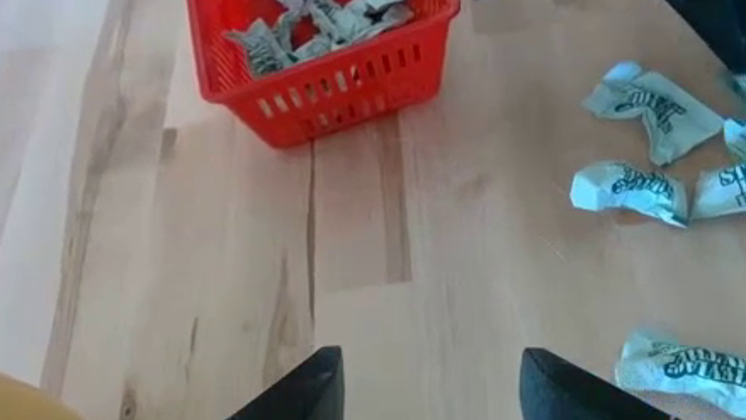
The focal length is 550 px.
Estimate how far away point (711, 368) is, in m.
0.187
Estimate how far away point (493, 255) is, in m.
0.233
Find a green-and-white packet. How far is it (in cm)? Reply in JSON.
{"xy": [663, 366], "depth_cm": 19.1}
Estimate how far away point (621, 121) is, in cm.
24.8
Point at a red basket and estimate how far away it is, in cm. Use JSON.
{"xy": [301, 102], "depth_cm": 24.5}
